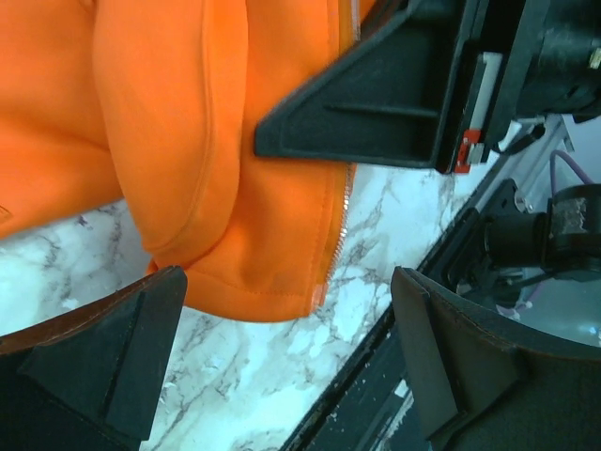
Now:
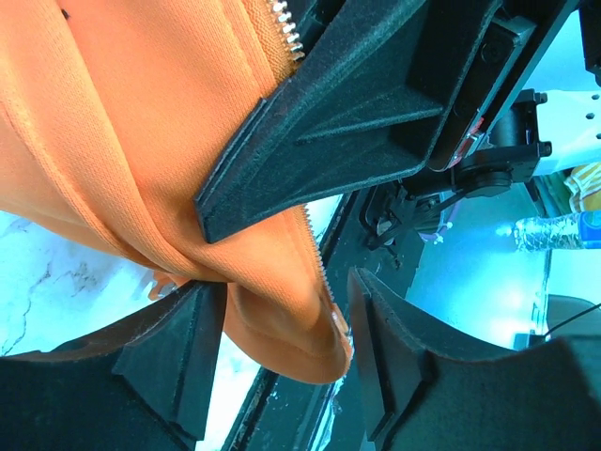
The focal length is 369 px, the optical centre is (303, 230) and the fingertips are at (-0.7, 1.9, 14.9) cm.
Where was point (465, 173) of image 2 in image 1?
[558, 253]
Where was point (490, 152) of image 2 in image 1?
[584, 237]
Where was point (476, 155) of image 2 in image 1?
[570, 237]
